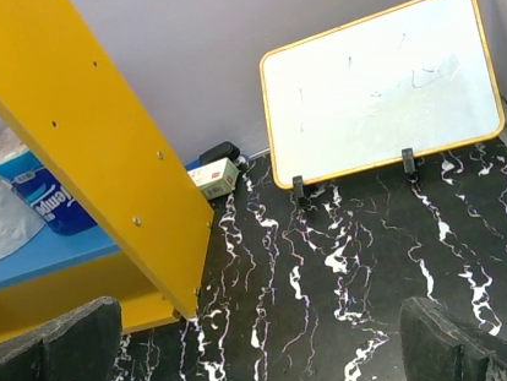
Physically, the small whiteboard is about 29.7cm in length.
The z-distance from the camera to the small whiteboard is 63.0cm.
